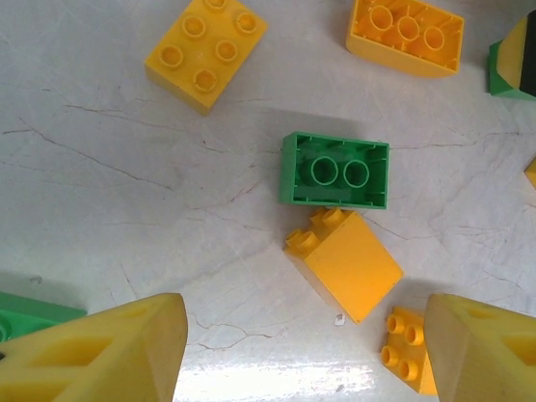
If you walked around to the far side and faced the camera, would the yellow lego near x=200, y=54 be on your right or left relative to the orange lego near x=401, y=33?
Right

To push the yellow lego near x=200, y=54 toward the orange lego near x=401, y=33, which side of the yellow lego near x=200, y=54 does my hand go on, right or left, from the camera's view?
Left

